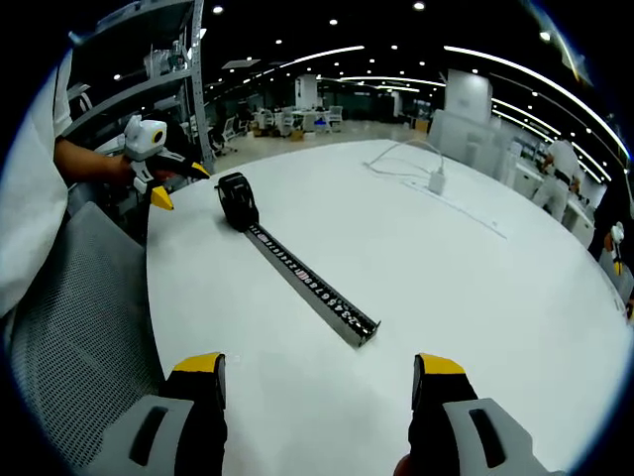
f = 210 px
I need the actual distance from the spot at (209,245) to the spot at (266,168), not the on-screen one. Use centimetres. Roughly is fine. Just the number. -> 36
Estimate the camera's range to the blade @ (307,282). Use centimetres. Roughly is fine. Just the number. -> 23
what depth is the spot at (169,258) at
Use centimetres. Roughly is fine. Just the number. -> 29
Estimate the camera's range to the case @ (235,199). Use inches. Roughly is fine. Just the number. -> 12
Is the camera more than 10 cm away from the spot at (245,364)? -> yes
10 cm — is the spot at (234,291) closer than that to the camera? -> no
